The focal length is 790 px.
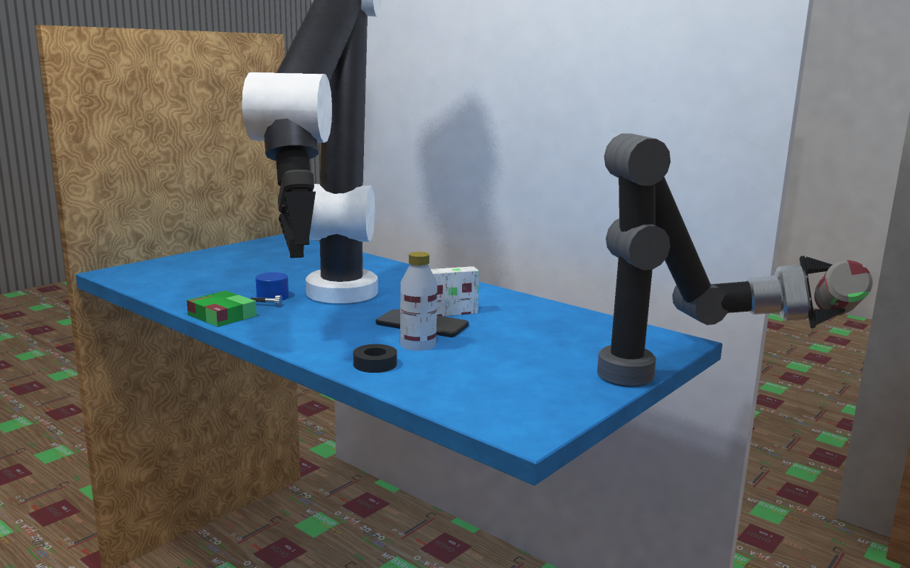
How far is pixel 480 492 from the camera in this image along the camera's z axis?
1864 millimetres

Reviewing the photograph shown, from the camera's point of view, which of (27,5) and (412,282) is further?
(27,5)

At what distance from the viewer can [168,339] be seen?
5.590 ft

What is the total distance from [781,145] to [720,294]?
11.17 inches

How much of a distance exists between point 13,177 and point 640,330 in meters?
3.337

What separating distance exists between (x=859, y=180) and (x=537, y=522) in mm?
2459

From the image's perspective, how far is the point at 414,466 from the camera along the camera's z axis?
2.001 m

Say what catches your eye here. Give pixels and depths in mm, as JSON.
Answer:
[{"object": "bottle", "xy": [418, 304], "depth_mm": 1153}]

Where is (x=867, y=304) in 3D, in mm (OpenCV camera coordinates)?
(1819, 92, 3487)

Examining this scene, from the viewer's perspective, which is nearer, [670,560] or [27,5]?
[670,560]

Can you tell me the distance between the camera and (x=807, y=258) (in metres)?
1.173

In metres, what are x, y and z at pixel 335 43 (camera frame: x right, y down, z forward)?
(-0.184, -0.372, 1.223)

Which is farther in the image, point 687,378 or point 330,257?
point 330,257

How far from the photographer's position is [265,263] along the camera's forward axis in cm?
162.8

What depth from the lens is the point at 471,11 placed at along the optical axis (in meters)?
1.601

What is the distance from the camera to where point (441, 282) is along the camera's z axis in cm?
130.8

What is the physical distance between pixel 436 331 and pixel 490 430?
0.936ft

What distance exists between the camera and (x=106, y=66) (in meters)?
1.488
